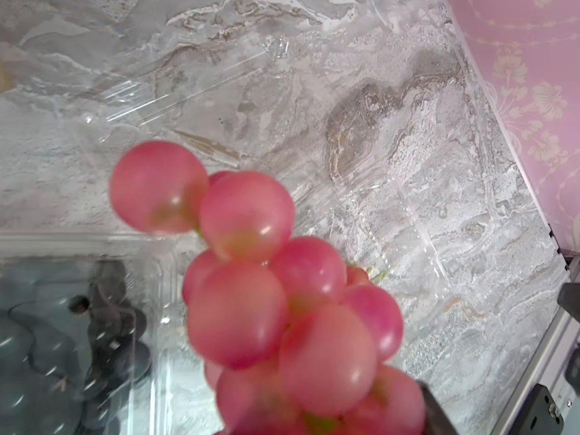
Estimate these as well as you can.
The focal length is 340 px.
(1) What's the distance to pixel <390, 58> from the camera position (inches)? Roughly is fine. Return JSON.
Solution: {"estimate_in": 13}
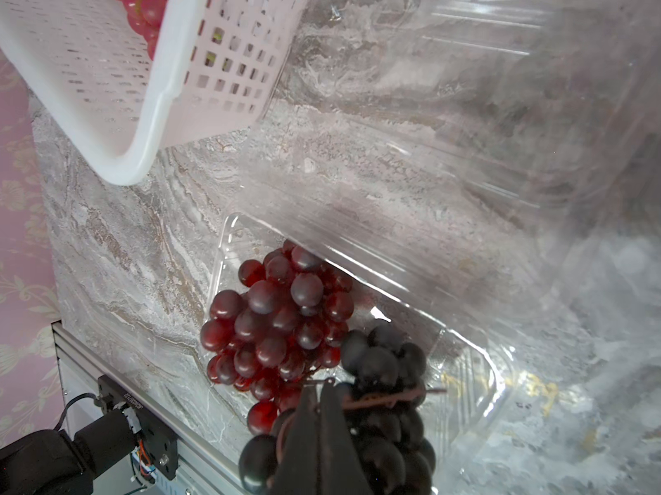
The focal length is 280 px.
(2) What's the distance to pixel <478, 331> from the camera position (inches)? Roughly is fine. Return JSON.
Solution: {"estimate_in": 7}
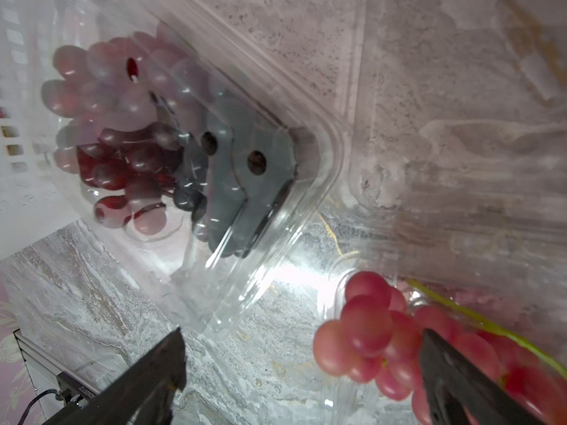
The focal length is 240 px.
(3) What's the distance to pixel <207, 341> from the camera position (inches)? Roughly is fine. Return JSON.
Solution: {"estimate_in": 10}
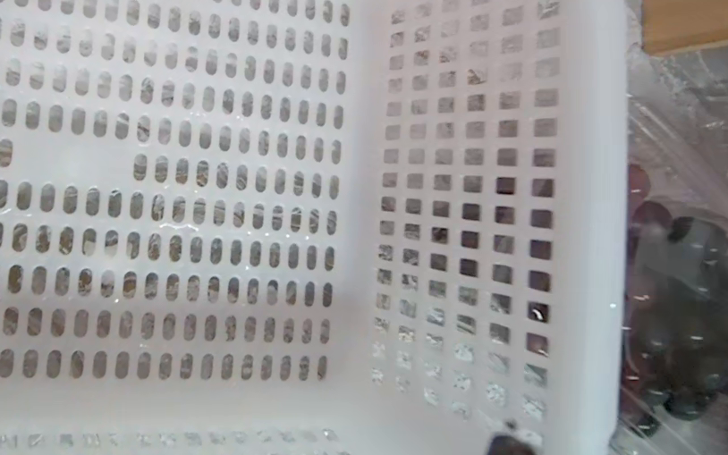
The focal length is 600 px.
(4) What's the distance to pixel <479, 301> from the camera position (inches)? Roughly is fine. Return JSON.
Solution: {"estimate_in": 10}
